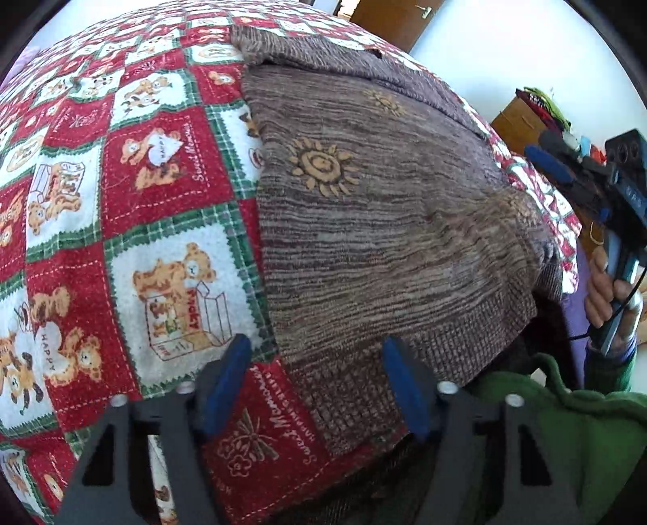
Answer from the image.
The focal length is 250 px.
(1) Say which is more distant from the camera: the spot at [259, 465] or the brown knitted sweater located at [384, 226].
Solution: brown knitted sweater located at [384, 226]
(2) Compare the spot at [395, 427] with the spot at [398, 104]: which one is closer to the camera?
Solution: spot at [395, 427]
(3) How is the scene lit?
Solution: Brightly, with soft, even light
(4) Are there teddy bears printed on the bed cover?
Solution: Yes, the bed cover has teddy bears printed on it.
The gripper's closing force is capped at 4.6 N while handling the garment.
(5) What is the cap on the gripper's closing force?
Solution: The closing force is capped at 4.6 N.
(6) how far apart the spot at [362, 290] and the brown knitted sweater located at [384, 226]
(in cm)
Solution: 5.4
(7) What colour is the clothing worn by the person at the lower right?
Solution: Green
